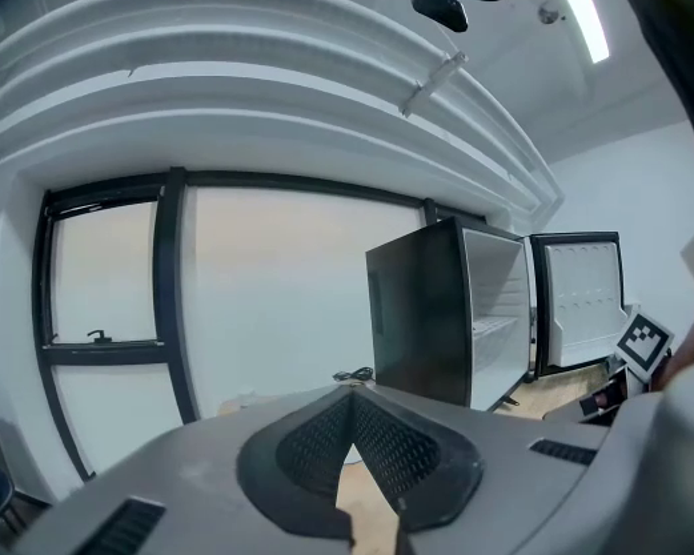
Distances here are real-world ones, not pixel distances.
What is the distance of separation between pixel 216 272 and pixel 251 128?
2.237ft

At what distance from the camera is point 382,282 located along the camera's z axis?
22.58 inches

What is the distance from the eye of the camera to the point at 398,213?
4.596 ft

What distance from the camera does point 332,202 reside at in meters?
1.185

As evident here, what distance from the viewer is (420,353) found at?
0.444 meters

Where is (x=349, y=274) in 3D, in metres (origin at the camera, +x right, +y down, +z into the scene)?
(0.016, -0.016, 1.168)

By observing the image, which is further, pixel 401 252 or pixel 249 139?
pixel 249 139

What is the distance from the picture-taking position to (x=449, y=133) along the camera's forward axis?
3.596 ft

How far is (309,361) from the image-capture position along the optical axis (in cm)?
100.8

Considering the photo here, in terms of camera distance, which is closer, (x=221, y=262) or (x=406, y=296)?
(x=406, y=296)

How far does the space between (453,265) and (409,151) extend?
3.666 ft

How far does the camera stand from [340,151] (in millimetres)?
912

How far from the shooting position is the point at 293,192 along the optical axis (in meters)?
1.092

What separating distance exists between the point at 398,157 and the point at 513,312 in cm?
98.8

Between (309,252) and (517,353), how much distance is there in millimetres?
1030

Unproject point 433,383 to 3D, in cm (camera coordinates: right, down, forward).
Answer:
(19.7, 24.1, 40.2)

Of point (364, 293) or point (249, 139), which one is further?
point (364, 293)

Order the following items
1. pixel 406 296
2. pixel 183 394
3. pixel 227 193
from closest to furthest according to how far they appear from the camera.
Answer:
pixel 406 296, pixel 183 394, pixel 227 193

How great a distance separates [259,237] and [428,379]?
0.968 meters

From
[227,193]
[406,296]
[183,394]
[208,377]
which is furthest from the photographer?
[227,193]

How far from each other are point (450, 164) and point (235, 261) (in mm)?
1563

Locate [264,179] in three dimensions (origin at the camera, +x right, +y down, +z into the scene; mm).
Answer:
(-445, -538, 994)

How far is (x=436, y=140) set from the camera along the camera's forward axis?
1.090m
